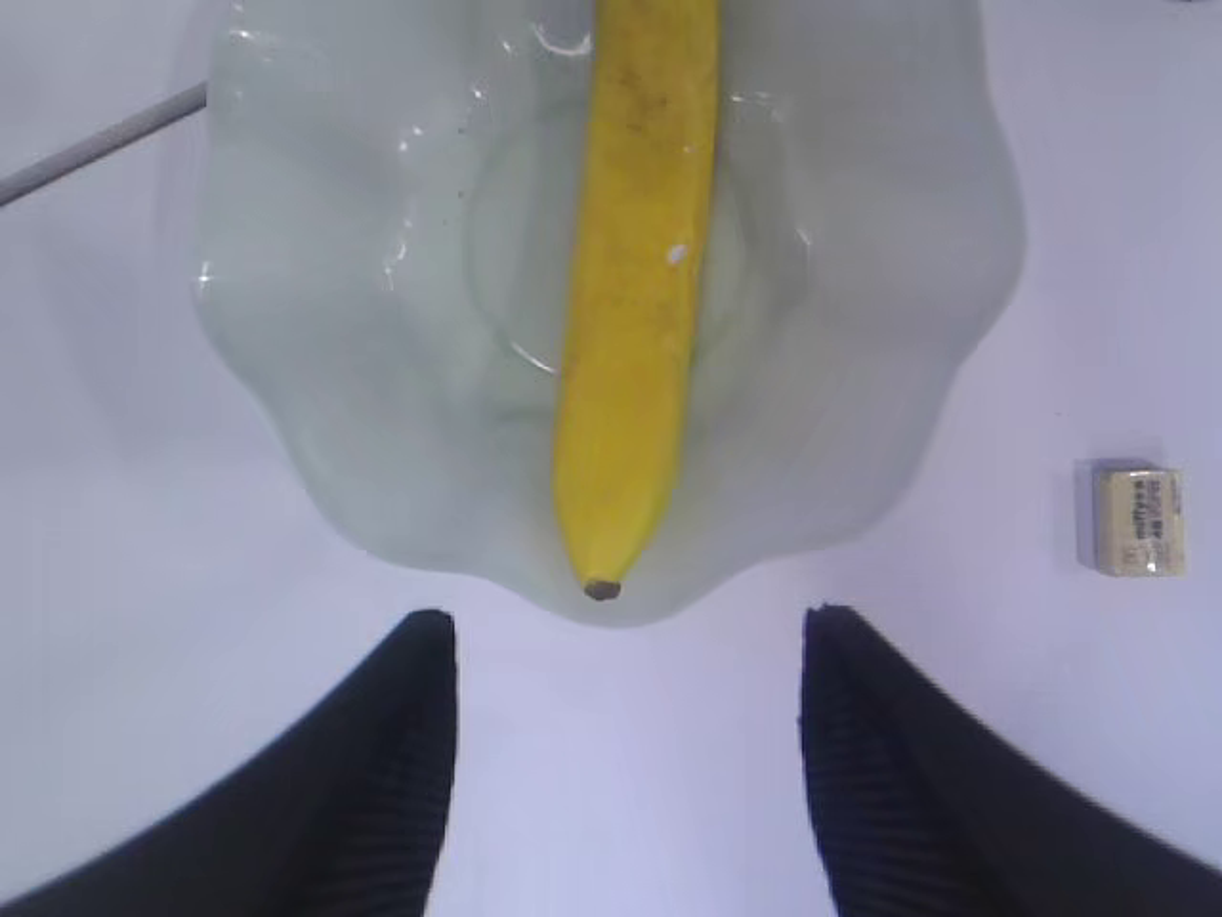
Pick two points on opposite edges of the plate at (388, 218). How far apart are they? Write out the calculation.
Physical size ≈ 24.1 cm
Opposite edges: (201, 313), (997, 313)
Size in the image = 997 - 201 = 796 px
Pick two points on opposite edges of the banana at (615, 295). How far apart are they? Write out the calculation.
Physical size ≈ 3.6 cm
Opposite edges: (570, 291), (697, 303)
Size in the image = sqrt((697 - 570)^2 + (303 - 291)^2) = 128 px
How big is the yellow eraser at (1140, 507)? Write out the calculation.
Physical size ≈ 3.2 cm
Opposite edges: (1140, 469), (1140, 575)
Size in the image = 575 - 469 = 106 px
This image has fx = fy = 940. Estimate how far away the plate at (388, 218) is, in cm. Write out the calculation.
Depth = focal length * physical size / size in the image = 940 * 24.1 / 796 = 28.5 cm
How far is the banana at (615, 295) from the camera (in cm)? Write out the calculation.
Depth = focal length * physical size / size in the image = 940 * 3.6 / 128 = 26.4 cm
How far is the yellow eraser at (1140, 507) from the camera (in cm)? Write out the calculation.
Depth = focal length * physical size / size in the image = 940 * 3.2 / 106 = 28.4 cm
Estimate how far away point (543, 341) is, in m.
0.295
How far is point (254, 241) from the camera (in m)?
0.259
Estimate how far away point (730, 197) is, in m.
0.293
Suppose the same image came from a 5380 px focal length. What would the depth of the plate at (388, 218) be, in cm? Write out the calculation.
Depth = focal length * physical size / size in the image = 5380 * 24.1 / 796 = 162.9 cm
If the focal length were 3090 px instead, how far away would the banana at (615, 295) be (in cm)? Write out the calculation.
Depth = focal length * physical size / size in the image = 3090 * 3.6 / 128 = 86.9 cm
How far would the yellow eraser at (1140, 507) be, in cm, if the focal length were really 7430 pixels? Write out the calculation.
Depth = focal length * physical size / size in the image = 7430 * 3.2 / 106 = 224.3 cm
